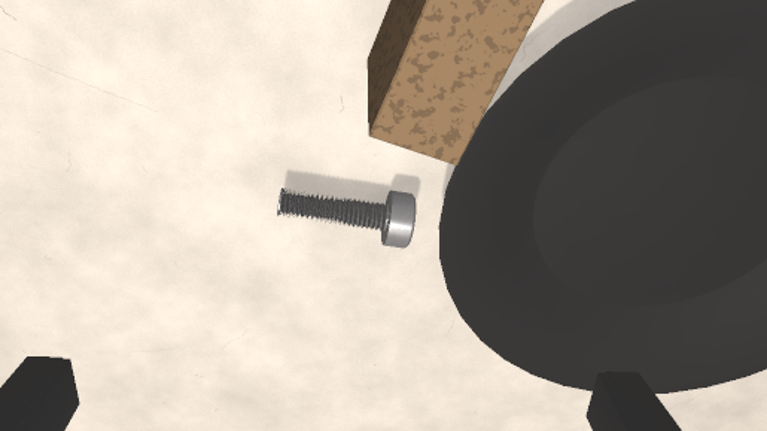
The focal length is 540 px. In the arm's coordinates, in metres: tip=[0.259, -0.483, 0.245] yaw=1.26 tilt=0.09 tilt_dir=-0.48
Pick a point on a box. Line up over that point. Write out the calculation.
Box: pixel (457, 18)
Where the gripper would land: (353, 68)
Error right in the image ≈ 0.034 m
Error up in the image ≈ 0.051 m
Image right, in the arm's axes = (cos(yaw), sin(yaw)) = (cos(1.26), sin(1.26)) = (0.306, 0.952)
Image up, in the arm's axes = (-sin(yaw), cos(yaw)) = (-0.952, 0.306)
Move = error right * image right + error up * image up = 0.034 * (0.306, 0.952) + 0.051 * (-0.952, 0.306) = (-0.038, 0.048) m
New position = tip + move = (0.259, -0.483) + (-0.038, 0.048) = (0.221, -0.435) m
Length of the move = sqrt((-0.038)^2 + 0.048^2) = 0.061 m
Lined up before the move (within 0.02 m)? 0.061 >= 0.02, so no
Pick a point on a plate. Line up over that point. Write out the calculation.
Plate: pixel (627, 197)
Where the gripper would land: (353, 68)
Error right in the image ≈ 0.157 m
Error up in the image ≈ -0.068 m
Image right, in the arm's axes = (cos(yaw), sin(yaw)) = (cos(1.26), sin(1.26)) = (0.306, 0.952)
Image up, in the arm's axes = (-sin(yaw), cos(yaw)) = (-0.952, 0.306)
Move = error right * image right + error up * image up = 0.157 * (0.306, 0.952) + (-0.068) * (-0.952, 0.306) = (0.113, 0.129) m
New position = tip + move = (0.259, -0.483) + (0.113, 0.129) = (0.372, -0.354) m
Length of the move = sqrt(0.113^2 + 0.129^2) = 0.171 m
Lined up before the move (within 0.02 m)? 0.171 >= 0.02, so no
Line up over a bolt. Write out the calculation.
Bolt: pixel (359, 214)
Where the gripper would land: (353, 68)
Error right in the image ≈ 0.007 m
Error up in the image ≈ -0.075 m
Image right, in the arm's axes = (cos(yaw), sin(yaw)) = (cos(1.26), sin(1.26)) = (0.306, 0.952)
Image up, in the arm's axes = (-sin(yaw), cos(yaw)) = (-0.952, 0.306)
Move = error right * image right + error up * image up = 0.007 * (0.306, 0.952) + (-0.075) * (-0.952, 0.306) = (0.074, -0.016) m
New position = tip + move = (0.259, -0.483) + (0.074, -0.016) = (0.333, -0.499) m
Length of the move = sqrt(0.074^2 + (-0.016)^2) = 0.076 m
Lined up before the move (within 0.02 m)? 0.076 >= 0.02, so no
